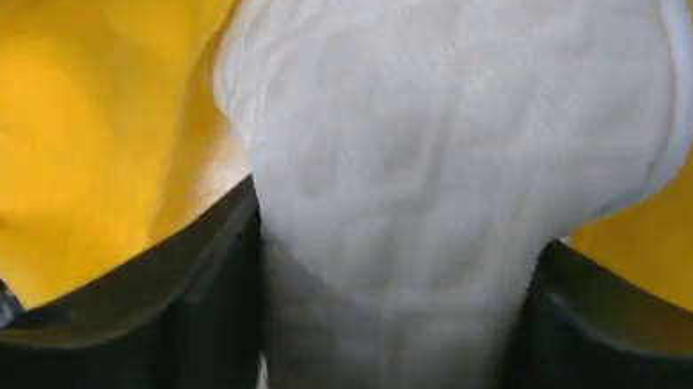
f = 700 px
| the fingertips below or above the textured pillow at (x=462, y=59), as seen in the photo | below |
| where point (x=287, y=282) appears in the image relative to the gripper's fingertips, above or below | below |
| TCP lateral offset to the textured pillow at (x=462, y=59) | 1.4 cm to the right |
